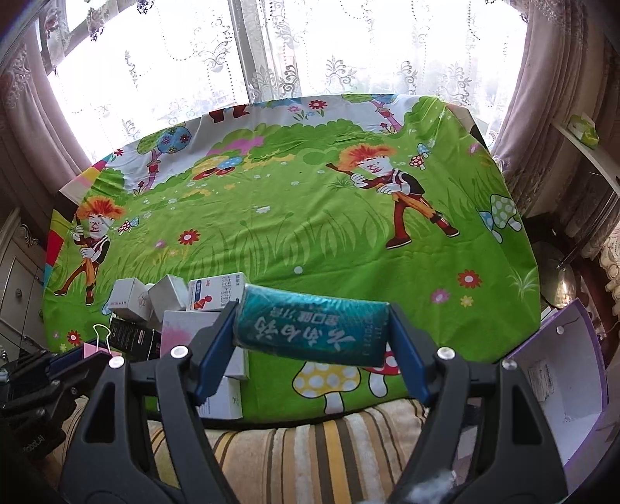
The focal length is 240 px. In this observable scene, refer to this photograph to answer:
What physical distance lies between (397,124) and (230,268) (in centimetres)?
46.6

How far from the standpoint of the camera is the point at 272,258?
0.298 m

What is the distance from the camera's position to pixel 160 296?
22.5 centimetres

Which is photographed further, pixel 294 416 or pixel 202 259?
pixel 202 259

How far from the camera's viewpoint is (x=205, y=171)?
45.8 centimetres

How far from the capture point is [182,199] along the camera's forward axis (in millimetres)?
406

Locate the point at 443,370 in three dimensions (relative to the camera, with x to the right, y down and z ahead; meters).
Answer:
(0.045, 0.045, 0.065)

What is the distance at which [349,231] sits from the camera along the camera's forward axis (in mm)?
315

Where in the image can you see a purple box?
(558,388)

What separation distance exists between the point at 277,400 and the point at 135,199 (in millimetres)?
523

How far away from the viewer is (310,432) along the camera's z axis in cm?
14.5

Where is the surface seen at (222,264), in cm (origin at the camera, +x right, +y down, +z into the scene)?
(-12.1, 3.1, 29.8)

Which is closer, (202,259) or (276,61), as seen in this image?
(202,259)

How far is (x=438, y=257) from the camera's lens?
0.275 m

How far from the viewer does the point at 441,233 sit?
29.7 centimetres

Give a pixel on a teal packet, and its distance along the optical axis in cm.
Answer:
(312, 330), 9.7 cm

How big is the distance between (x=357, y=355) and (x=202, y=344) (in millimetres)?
64

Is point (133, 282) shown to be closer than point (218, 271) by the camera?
Yes

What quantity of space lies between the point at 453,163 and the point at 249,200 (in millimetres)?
352
